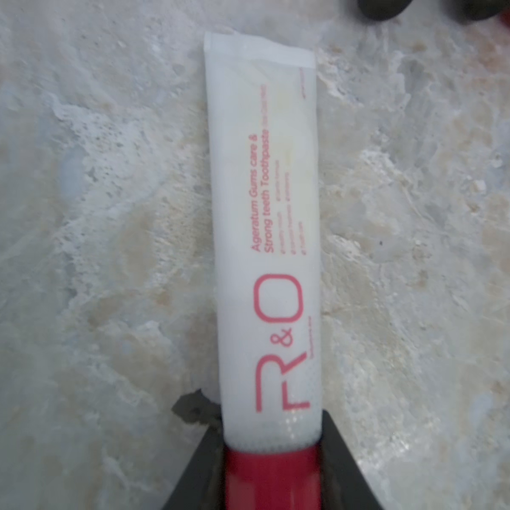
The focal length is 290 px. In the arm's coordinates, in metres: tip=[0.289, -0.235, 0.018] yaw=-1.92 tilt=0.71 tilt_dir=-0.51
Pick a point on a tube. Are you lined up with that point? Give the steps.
Tube: at (260, 75)
Going straight down, the gripper lands at: (274, 418)
Error right in the picture ≈ -0.006 m
Error up in the picture ≈ 0.115 m
Picture right, in the arm's axes = (cos(yaw), sin(yaw)) = (cos(-1.92), sin(-1.92)) = (-0.342, -0.940)
Picture up, in the arm's axes = (-sin(yaw), cos(yaw)) = (0.940, -0.342)
Move = error right · picture right + error up · picture up = -0.006 · (-0.342, -0.940) + 0.115 · (0.940, -0.342) = (0.110, -0.034) m
New position = tip + move = (0.289, -0.235) + (0.110, -0.034) = (0.399, -0.269) m
Distance to move = √(0.110² + (-0.034)²) = 0.115 m
Lined up (within 0.02 m)? 0.115 ≥ 0.02, so no
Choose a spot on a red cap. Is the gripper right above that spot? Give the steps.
Red cap: at (268, 482)
Going straight down, the gripper lands at: (274, 418)
Error right in the picture ≈ -0.005 m
Error up in the picture ≈ -0.008 m
Picture right, in the arm's axes = (cos(yaw), sin(yaw)) = (cos(-1.92), sin(-1.92)) = (-0.342, -0.940)
Picture up, in the arm's axes = (-sin(yaw), cos(yaw)) = (0.940, -0.342)
Move = error right · picture right + error up · picture up = -0.005 · (-0.342, -0.940) + (-0.008) · (0.940, -0.342) = (-0.006, 0.007) m
New position = tip + move = (0.289, -0.235) + (-0.006, 0.007) = (0.283, -0.228) m
Distance to move = √((-0.006)² + 0.007²) = 0.009 m
Lined up (within 0.02 m)? 0.009 < 0.02, so yes
